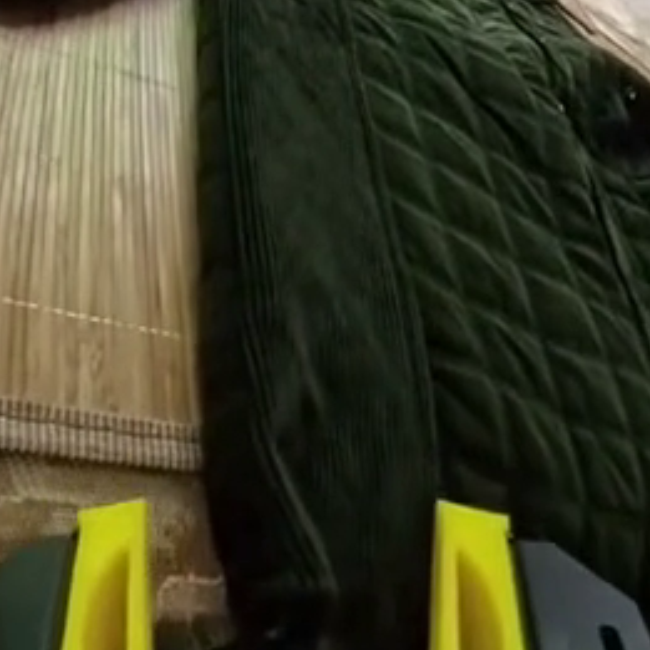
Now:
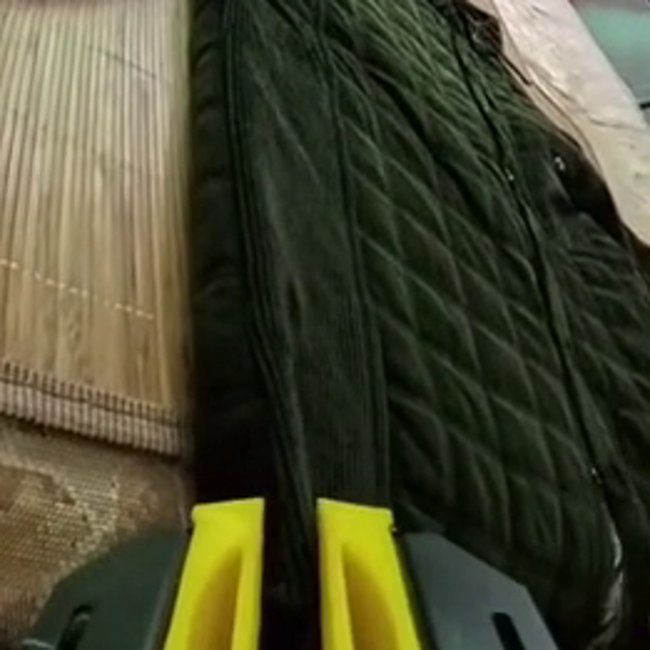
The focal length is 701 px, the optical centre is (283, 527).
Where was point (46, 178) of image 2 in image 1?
[62, 210]
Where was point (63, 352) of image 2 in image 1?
[86, 382]
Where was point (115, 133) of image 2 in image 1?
[133, 152]
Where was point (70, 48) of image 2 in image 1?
[82, 74]
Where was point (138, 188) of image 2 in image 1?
[159, 205]
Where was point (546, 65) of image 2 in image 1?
[611, 11]
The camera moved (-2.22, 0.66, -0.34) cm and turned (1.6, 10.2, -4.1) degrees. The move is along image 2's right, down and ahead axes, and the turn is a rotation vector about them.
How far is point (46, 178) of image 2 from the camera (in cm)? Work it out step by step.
Match in image 1: (62, 210)
Lens distortion: too large to triangulate
Estimated depth ~ 17.3 cm
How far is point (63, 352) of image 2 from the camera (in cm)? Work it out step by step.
Match in image 1: (86, 382)
Lens distortion: too large to triangulate
Estimated depth ~ 16.0 cm
